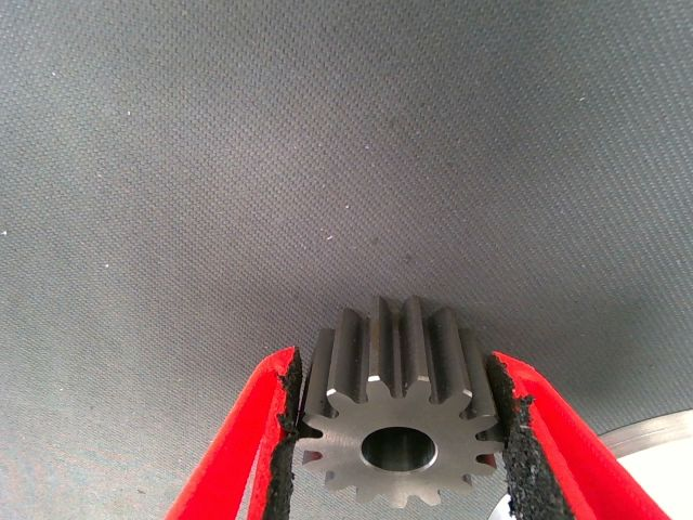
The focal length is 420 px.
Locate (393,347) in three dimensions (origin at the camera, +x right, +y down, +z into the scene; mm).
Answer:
(8, 17, 85)

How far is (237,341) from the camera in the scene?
0.102 metres

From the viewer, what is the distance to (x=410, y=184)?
0.079 m

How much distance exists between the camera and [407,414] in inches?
3.09

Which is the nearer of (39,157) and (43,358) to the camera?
(39,157)

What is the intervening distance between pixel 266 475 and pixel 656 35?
0.092 meters

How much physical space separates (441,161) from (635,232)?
4.1 centimetres

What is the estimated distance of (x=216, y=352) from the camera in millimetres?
105

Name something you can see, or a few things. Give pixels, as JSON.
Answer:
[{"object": "gear", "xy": [397, 429]}]

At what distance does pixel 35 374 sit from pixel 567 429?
5.12 inches

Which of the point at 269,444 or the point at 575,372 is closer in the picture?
the point at 269,444

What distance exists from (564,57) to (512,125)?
1.2 cm

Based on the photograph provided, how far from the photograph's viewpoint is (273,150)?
7.7 centimetres

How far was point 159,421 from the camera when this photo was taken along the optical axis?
12.0cm

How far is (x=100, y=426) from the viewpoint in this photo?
0.405ft

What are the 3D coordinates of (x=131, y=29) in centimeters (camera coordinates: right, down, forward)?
(-3.6, -3.8, 6.8)

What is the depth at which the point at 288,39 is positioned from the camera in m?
0.068

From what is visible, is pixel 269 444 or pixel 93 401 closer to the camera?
pixel 269 444
